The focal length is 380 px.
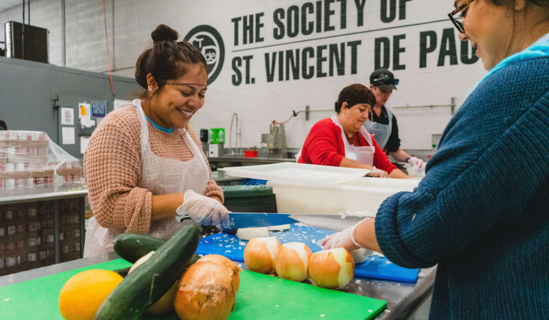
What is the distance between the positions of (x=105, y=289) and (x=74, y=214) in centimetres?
296

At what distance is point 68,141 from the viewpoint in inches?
194

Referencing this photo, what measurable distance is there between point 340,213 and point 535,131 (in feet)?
3.85

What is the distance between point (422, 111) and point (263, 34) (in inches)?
106

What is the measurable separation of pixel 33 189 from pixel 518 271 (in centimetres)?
339

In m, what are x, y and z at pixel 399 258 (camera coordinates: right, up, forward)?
(0.25, -0.20, 0.77)

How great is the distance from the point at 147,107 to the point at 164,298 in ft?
3.49

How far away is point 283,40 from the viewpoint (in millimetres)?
5773

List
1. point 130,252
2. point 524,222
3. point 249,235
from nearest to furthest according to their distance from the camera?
point 524,222
point 130,252
point 249,235

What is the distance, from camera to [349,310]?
860mm

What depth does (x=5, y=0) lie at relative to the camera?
8234 millimetres

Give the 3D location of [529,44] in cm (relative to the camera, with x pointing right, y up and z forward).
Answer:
(52, 24, 77)

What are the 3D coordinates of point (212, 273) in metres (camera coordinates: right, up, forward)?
(-0.12, -0.21, 0.72)

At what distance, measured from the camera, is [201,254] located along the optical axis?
131cm

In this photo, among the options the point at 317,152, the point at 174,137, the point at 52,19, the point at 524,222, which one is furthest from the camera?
the point at 52,19

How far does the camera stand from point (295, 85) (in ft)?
18.8

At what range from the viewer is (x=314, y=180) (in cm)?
181

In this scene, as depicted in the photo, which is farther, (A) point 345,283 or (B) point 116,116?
(B) point 116,116

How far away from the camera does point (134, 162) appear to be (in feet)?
4.84

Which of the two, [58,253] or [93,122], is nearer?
[58,253]

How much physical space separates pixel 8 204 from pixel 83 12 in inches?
245

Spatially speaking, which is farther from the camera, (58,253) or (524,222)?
(58,253)

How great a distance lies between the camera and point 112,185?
1.38m
